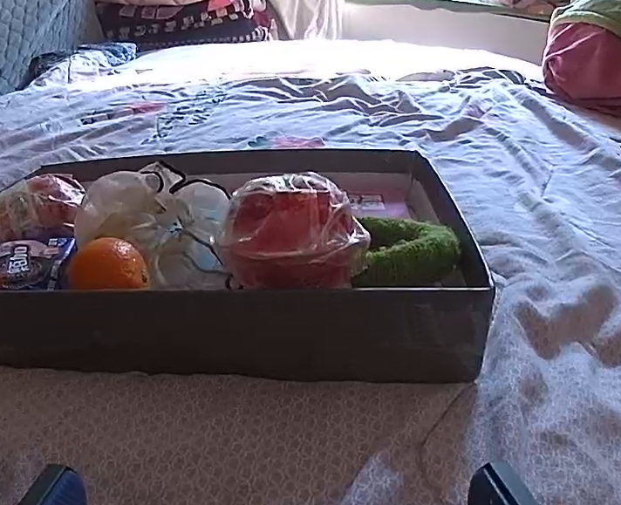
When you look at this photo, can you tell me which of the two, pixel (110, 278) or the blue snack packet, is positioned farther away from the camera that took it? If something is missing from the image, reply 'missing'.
The blue snack packet.
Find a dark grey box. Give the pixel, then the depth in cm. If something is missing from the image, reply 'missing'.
(181, 331), 19.2 centimeters
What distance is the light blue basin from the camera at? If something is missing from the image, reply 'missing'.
missing
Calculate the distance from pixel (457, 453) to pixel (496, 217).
Roughly 22.3 centimeters.
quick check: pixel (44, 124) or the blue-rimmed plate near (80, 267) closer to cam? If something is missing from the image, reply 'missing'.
missing
